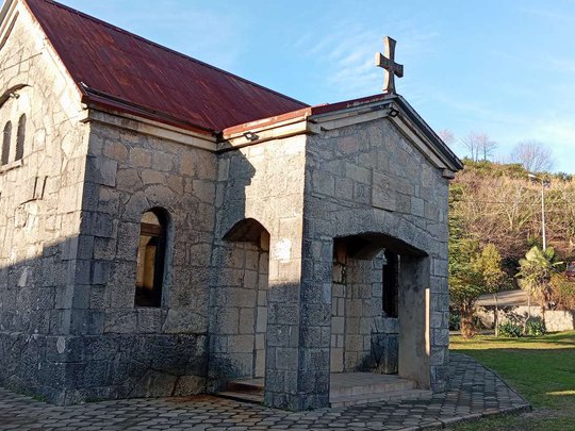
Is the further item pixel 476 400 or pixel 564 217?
pixel 564 217

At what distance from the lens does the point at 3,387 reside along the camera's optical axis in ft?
26.7

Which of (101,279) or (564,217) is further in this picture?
(564,217)

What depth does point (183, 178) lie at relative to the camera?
8303 mm

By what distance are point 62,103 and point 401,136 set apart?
16.2ft

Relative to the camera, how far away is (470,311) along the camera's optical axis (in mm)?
21606

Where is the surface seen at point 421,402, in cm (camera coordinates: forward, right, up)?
(791, 183, -256)

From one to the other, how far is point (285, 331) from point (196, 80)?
564cm

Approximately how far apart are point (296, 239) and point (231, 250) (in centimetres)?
162

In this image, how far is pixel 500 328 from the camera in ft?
82.0

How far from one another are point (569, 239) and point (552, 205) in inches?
106

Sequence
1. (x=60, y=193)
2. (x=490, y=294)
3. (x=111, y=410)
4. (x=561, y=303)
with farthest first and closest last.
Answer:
(x=490, y=294), (x=561, y=303), (x=60, y=193), (x=111, y=410)

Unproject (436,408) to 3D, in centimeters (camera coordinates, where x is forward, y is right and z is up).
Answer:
(744, 191, -248)

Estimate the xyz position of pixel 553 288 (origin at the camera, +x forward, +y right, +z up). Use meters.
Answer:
(27.84, 12.89, -3.57)

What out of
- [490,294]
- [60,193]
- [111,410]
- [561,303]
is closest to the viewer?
[111,410]

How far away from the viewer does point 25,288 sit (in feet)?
27.2

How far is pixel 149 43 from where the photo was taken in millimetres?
11214

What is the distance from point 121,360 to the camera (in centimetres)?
739

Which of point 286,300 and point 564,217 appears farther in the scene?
point 564,217

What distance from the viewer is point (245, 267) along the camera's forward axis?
8.67 metres

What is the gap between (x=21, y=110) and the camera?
31.2 ft

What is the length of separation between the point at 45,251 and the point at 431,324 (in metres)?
5.70

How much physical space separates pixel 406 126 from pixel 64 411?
19.8 feet
